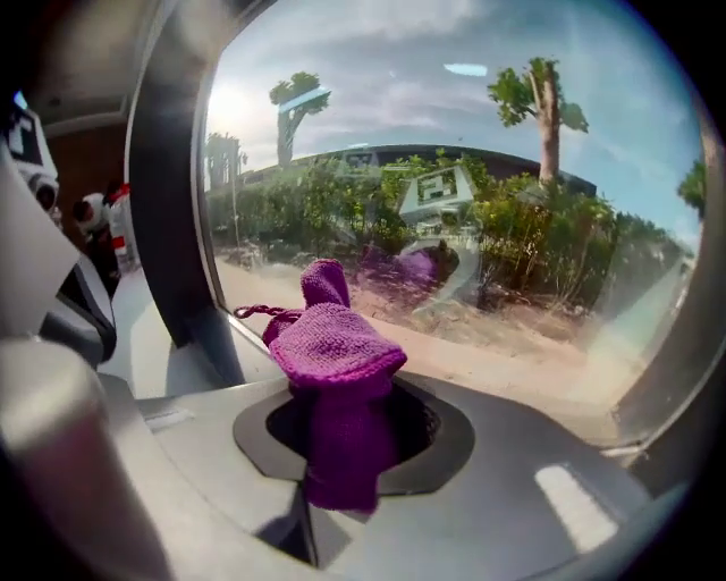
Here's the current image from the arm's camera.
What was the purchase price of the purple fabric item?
The price cannot be determined from the photo.
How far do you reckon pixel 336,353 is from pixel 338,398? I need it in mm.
20 mm.
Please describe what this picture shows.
A fisheye view shows a purple fabric item with a braided cord in a dark-rimmed opening on a grey surface, beside a large window looking out on a hedge, trees and a cloudy sky.
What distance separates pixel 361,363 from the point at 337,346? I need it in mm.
13 mm.
